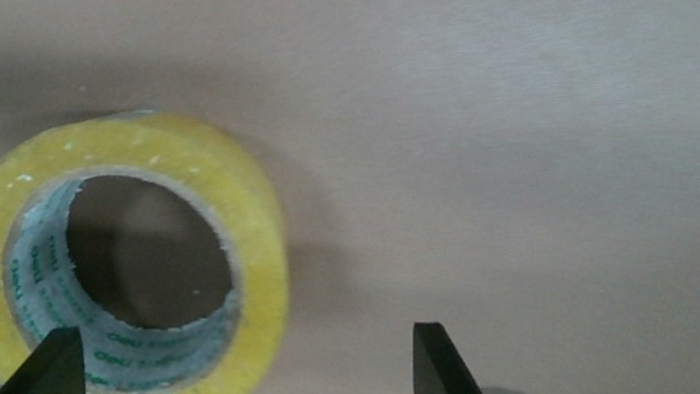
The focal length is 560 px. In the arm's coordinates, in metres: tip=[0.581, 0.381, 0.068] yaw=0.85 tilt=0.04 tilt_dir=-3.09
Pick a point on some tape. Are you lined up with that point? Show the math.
Tape: pixel (252, 260)
Where the gripper would land: (254, 309)
Error right in the image: about 0.000 m
Error up in the image: about 0.017 m
Image right, in the arm's axes = (cos(yaw), sin(yaw)) = (cos(0.85), sin(0.85)) = (0.660, 0.751)
Image up, in the arm's axes = (-sin(yaw), cos(yaw)) = (-0.751, 0.660)
Move = error right * image right + error up * image up = 0.000 * (0.660, 0.751) + 0.017 * (-0.751, 0.660) = (-0.013, 0.011) m
Goal = tip + move = (0.581, 0.381) + (-0.013, 0.011) = (0.568, 0.392) m
Distance to move = sqrt((-0.013)^2 + 0.011^2) = 0.017 m
Lined up (within 0.02 m)? 0.017 < 0.02, so yes
